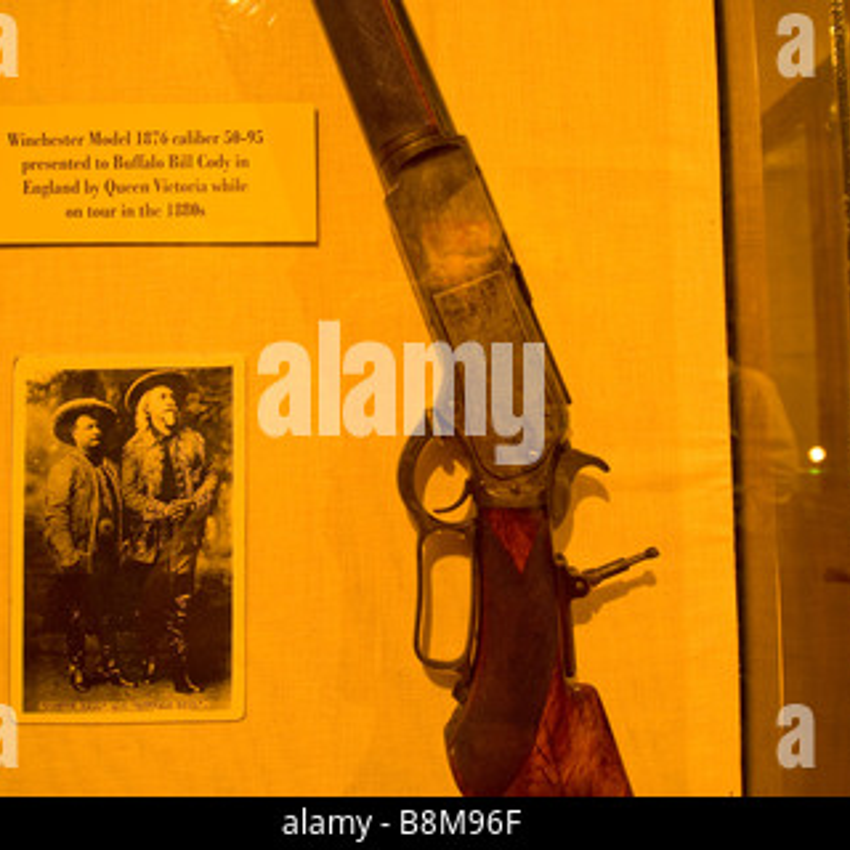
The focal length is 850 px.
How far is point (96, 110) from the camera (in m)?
0.51
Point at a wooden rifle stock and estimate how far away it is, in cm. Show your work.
Position in the image: (527, 678)
Edges: (506, 508), (543, 795)
Size in the image = √((543 − 506)² + (795 − 508)²) = 289 px
True size ≈ 16.3 cm
Depth = focal length × true size ÷ size in the image = 850 × 16.3 ÷ 289 = 47.9 cm
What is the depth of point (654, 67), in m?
0.52
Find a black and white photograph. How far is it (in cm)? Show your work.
Position in the image: (128, 540)
Edges: (128, 362), (128, 718)
Size in the image = 718 − 362 = 356 px
True size ≈ 20.9 cm
Depth = focal length × true size ÷ size in the image = 850 × 20.9 ÷ 356 = 49.9 cm
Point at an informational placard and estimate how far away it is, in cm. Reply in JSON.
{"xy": [136, 173], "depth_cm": 49.9}
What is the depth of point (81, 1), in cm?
51.9
